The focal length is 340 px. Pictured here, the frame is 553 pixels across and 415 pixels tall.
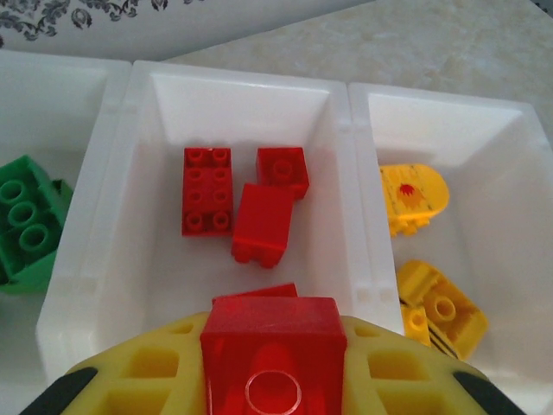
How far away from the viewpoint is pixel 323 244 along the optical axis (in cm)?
18.5

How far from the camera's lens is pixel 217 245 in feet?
0.73

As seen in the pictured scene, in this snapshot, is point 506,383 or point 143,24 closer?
point 506,383

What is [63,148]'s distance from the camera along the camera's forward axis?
0.771 feet

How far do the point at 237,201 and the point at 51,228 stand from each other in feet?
0.36

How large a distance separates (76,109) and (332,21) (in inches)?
10.52

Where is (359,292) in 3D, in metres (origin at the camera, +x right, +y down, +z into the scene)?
(0.037, 0.035, 0.144)

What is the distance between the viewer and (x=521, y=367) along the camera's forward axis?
0.19m

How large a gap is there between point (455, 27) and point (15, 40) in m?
0.41

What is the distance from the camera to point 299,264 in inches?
8.82

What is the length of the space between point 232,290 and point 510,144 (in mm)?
198

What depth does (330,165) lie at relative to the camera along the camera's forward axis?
184 mm

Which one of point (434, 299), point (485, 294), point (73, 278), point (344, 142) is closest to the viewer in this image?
point (73, 278)

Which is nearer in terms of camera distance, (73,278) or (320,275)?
(73,278)

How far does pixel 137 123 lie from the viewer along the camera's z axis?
170 millimetres

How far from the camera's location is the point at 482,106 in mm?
204

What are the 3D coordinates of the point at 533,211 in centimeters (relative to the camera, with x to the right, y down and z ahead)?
(15.3, 0.1, 19.5)

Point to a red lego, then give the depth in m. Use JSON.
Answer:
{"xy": [272, 327], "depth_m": 0.069}
